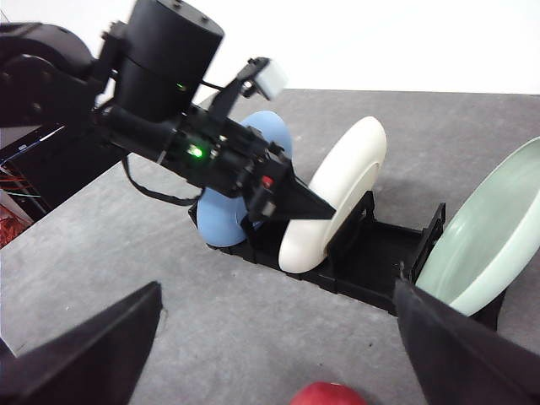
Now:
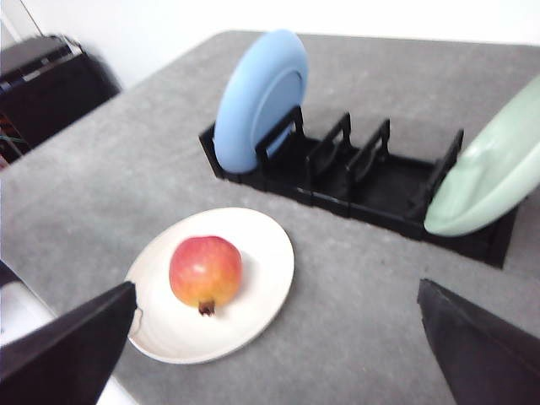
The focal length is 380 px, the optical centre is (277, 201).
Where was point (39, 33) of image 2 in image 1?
hidden
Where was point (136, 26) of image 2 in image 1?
hidden
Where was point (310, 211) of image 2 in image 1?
[299, 285]
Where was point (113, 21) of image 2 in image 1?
hidden
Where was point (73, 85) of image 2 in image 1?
[88, 142]
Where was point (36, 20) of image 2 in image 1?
hidden
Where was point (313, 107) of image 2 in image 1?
[305, 167]
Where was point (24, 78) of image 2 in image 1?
[40, 139]
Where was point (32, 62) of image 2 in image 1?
[48, 123]
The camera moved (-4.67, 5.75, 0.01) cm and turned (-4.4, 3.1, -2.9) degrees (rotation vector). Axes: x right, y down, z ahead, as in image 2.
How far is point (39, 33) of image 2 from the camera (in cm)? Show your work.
In image 1: hidden, so can't triangulate
Depth by eye ≈ 183.6 cm
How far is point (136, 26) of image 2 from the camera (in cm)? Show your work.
In image 1: hidden, so can't triangulate
Depth by eye ≈ 132.7 cm
